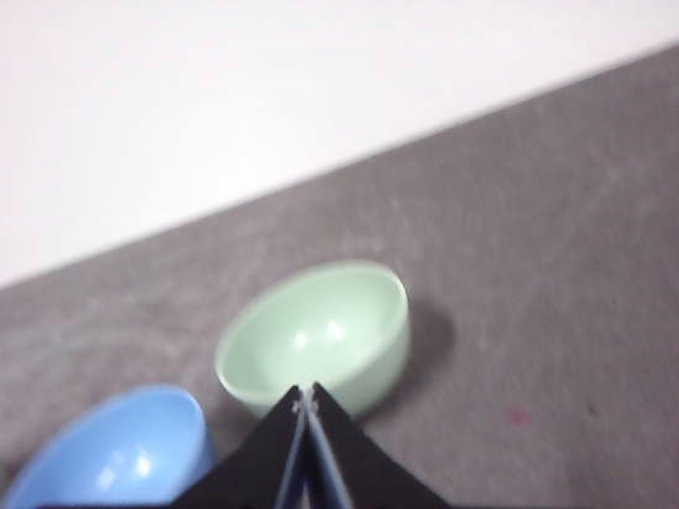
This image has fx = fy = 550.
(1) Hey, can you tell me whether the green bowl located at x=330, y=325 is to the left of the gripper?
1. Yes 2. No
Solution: 2. No
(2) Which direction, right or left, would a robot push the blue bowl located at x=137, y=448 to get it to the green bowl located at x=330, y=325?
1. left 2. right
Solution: 2. right
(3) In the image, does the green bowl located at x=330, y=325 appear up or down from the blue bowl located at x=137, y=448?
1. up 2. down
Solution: 1. up
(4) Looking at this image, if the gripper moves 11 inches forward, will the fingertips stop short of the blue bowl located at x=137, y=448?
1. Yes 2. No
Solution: 2. No
